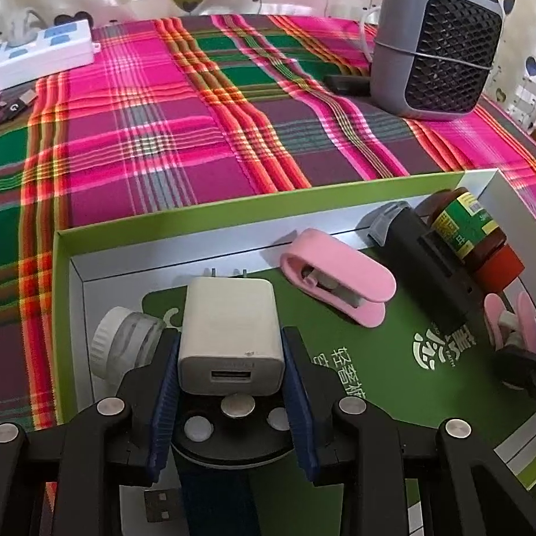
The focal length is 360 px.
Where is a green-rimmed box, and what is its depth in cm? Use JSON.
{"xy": [139, 263], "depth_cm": 14.6}
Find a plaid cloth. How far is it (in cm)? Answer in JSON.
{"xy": [191, 110], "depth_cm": 23.1}
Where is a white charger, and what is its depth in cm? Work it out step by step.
Location: (229, 339)
Endpoints: (181, 335), (280, 336)
Span in pixels = √((280 − 181)² + (336 − 335)²) = 99 px
Physical span ≈ 3.1 cm
Distance = focal length × physical span ÷ span in pixels = 360 × 3.1 ÷ 99 = 11.3 cm
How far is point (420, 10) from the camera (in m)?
0.174
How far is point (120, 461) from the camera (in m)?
0.065
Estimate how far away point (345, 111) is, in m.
0.237
